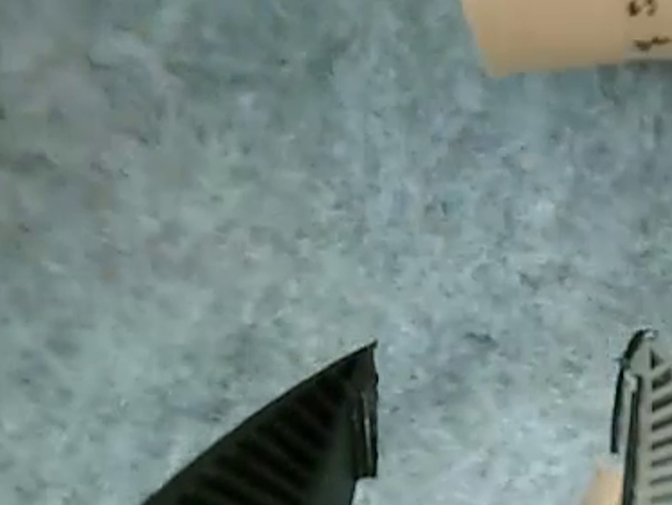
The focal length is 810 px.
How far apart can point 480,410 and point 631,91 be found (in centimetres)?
7.0

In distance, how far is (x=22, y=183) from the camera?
0.159 metres

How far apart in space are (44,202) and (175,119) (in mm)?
32

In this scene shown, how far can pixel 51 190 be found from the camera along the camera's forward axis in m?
0.158

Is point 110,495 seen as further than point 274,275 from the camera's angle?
Yes

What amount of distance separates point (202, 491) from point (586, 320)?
0.085m

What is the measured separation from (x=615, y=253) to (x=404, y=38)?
0.179 feet

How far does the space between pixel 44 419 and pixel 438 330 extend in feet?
0.285

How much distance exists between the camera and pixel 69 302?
168mm

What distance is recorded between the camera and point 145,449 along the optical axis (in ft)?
0.591

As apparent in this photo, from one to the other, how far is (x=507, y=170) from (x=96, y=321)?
0.087 meters

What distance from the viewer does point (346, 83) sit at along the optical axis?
0.463ft

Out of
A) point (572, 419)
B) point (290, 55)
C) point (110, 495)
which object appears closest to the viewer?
point (290, 55)

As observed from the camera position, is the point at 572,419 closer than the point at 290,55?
No

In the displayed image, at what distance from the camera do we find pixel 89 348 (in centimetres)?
17.2

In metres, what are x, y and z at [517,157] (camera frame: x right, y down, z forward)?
(0.032, -0.017, 0.142)

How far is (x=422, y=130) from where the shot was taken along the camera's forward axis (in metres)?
0.142

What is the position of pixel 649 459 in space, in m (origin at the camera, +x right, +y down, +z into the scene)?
(0.039, 0.026, 0.098)

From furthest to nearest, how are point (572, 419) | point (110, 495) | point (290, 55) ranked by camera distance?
1. point (110, 495)
2. point (572, 419)
3. point (290, 55)

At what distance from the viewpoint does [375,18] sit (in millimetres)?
136

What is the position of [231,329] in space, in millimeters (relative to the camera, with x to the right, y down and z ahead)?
(-21, 15, 165)

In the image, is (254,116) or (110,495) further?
(110,495)

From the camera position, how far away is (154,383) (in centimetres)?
17.3
